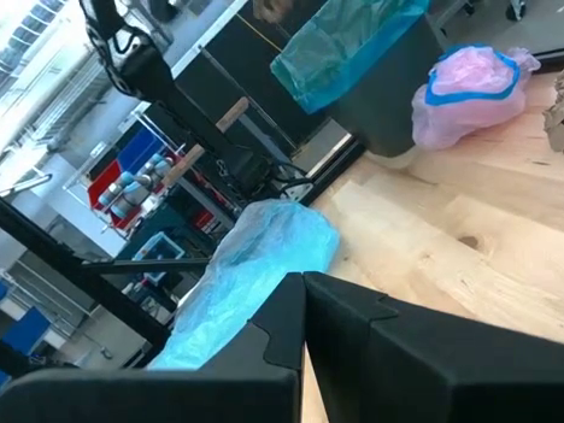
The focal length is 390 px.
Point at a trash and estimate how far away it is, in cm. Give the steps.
Location: (470, 98)
Opposite edges: (453, 50), (487, 126)
Size in pixels = √((487 − 453)² + (126 − 50)²) = 83 px
Physical size ≈ 9.8 cm
Distance = focal length × physical size ÷ size in pixels = 390 × 9.8 ÷ 83 = 46.0 cm
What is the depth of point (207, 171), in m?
2.92
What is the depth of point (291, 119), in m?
4.64
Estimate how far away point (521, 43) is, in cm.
248.5
